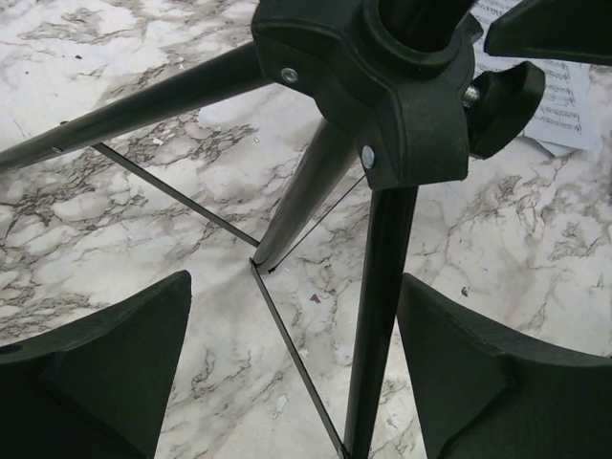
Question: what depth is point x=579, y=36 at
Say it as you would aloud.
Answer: fourteen centimetres

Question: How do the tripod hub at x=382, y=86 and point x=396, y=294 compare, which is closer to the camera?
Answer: the tripod hub at x=382, y=86

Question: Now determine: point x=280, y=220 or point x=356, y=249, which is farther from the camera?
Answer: point x=356, y=249

